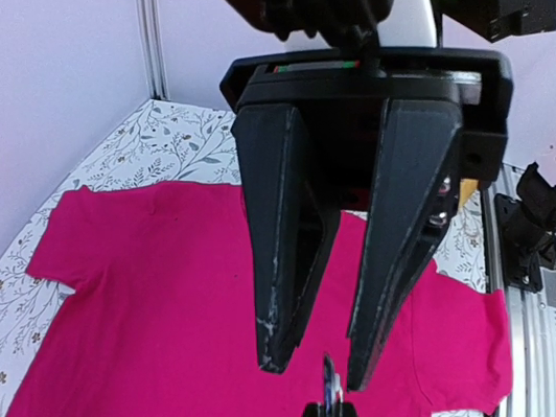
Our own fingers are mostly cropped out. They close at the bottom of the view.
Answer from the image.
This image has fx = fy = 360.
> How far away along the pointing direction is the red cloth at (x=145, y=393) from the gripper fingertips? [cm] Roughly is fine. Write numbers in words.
fifteen centimetres
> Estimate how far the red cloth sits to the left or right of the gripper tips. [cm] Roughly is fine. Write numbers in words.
nineteen centimetres to the left
